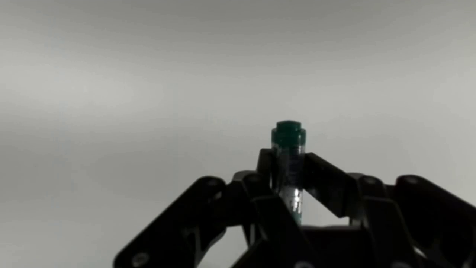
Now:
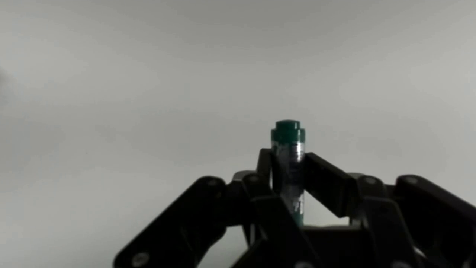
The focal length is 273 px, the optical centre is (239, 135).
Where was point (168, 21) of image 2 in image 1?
[135, 39]
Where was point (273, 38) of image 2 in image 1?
[236, 79]
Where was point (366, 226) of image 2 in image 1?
on the gripper
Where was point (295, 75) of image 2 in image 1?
[249, 123]
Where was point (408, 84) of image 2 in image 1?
[353, 154]
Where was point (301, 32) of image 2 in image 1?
[264, 78]
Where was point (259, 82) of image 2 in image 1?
[213, 123]
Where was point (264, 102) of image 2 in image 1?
[214, 145]
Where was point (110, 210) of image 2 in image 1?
[51, 226]
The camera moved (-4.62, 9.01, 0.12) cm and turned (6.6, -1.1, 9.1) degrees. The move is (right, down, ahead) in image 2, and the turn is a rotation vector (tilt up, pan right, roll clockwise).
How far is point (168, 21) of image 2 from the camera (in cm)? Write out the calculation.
In image 1: (135, 39)
Lens distortion: small
Without the rotation = (135, 39) rotated by (-6.6, 1.1, -9.1) degrees = (133, 90)
Parallax in y = 90 - 21 = 69 px
Pixels from centre = 90 - 135 = -45 px
Depth = (focal length * move down - pixels from centre * move ahead) / parallax = (273 * 9.01 - (-45) * 0.12) / 69 = (2459.73 - (-5.4)) / 69 = 2465.13 / 69 = 35.7 cm
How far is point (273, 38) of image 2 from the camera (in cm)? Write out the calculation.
In image 1: (236, 79)
Lens distortion: small
Without the rotation = (236, 79) rotated by (-6.6, 1.1, -9.1) degrees = (235, 112)
Parallax in y = 112 - 38 = 74 px
Pixels from centre = 112 - 135 = -23 px
Depth = (focal length * move down - pixels from centre * move ahead) / parallax = (273 * 9.01 - (-23) * 0.12) / 74 = (2459.73 - (-2.76)) / 74 = 2462.49 / 74 = 33.3 cm
